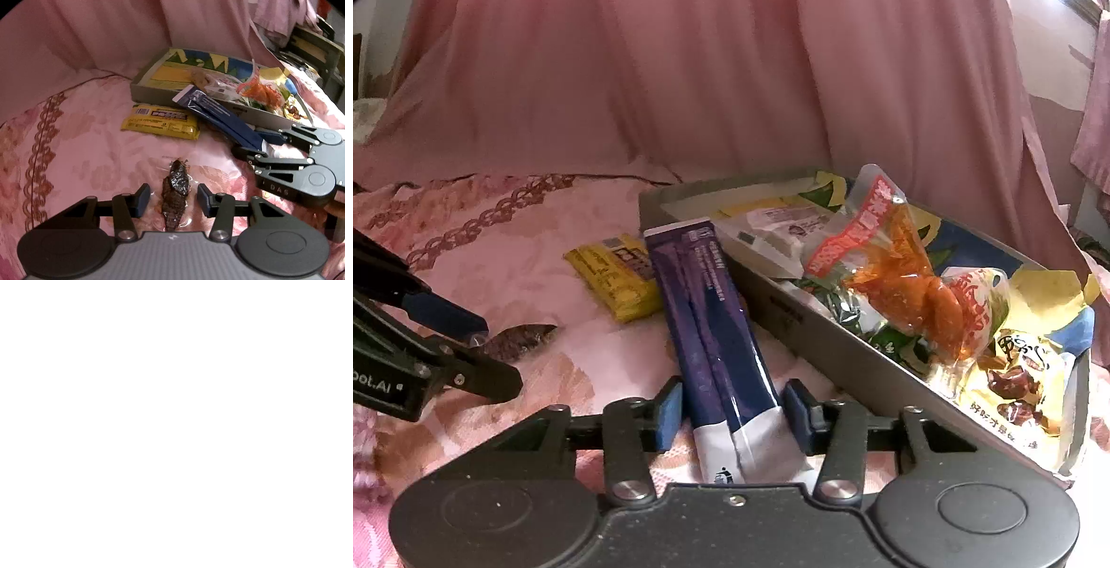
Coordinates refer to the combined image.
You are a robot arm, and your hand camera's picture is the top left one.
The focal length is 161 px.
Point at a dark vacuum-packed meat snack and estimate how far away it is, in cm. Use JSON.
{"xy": [175, 191], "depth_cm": 14.5}
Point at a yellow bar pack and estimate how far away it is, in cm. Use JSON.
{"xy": [159, 125], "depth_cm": 21.3}
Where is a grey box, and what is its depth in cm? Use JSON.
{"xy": [151, 93], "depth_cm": 25.1}
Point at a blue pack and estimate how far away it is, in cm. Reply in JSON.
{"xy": [215, 110], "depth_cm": 21.0}
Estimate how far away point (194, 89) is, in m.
0.224
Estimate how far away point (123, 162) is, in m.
0.181
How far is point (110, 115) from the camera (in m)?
0.236
